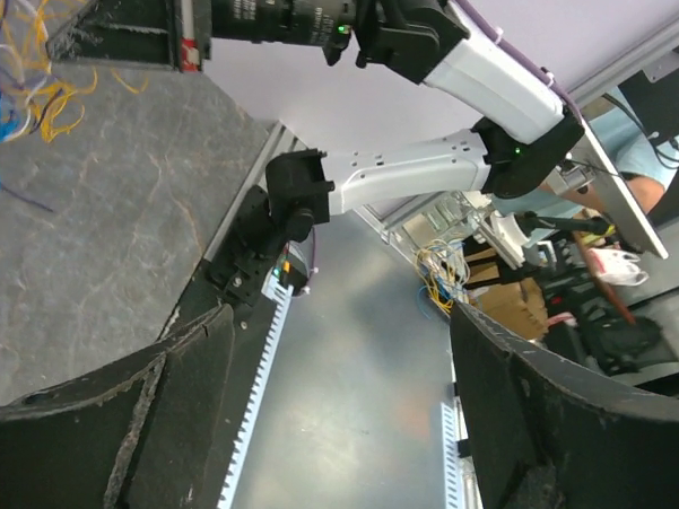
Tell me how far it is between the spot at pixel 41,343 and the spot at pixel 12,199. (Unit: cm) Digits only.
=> 13.7
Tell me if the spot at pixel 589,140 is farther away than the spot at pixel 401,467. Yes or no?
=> Yes.
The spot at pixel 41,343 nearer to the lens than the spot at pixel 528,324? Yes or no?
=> Yes.
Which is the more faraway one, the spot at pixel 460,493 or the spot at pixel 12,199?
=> spot at pixel 460,493
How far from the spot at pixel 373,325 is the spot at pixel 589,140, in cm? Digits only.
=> 56.4
